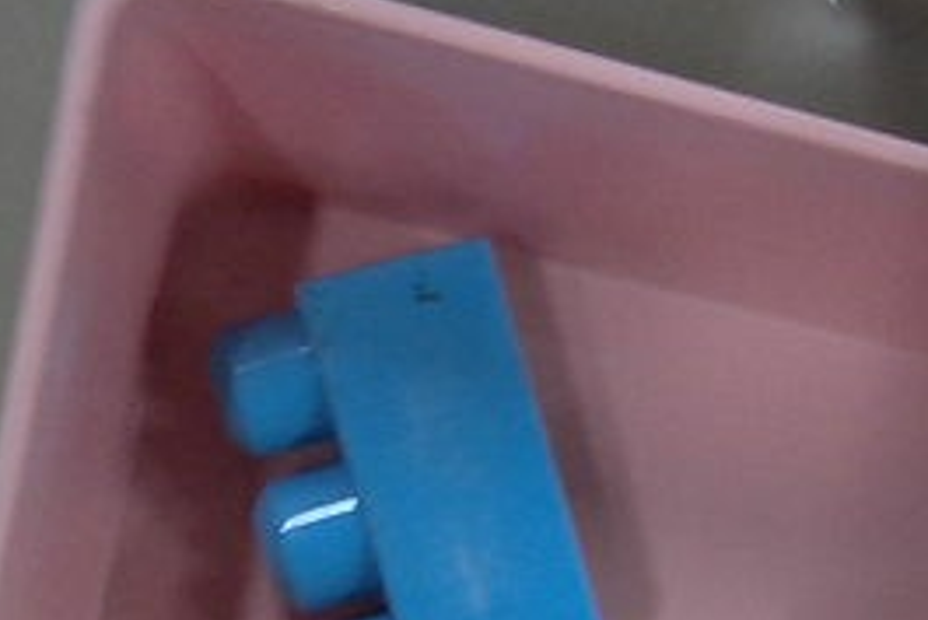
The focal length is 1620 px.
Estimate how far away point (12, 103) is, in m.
0.349
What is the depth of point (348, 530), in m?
0.319
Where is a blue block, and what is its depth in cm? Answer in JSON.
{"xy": [439, 516], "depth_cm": 31.5}
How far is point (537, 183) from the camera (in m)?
0.303
